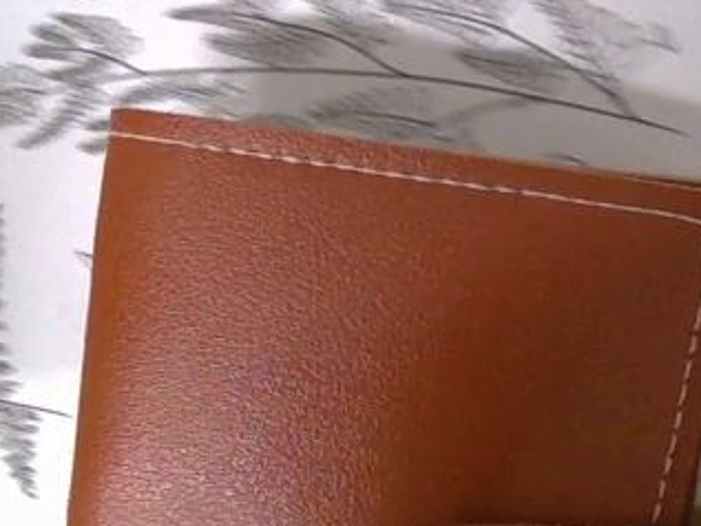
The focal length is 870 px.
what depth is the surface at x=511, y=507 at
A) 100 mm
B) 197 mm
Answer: A
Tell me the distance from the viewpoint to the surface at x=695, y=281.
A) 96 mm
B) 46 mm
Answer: A
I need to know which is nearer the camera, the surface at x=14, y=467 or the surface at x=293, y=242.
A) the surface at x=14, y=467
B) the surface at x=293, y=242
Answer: B
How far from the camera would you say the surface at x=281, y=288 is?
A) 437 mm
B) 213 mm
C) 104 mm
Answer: C
